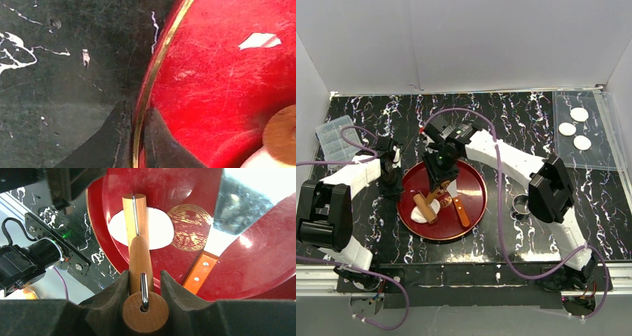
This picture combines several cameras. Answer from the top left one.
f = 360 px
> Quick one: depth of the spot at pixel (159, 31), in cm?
13 cm
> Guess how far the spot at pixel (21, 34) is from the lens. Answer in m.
0.13 m
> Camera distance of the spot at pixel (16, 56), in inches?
5 in
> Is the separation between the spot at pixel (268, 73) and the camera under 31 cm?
Yes
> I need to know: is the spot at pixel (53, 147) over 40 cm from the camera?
No
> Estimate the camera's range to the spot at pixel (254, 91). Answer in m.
0.15 m
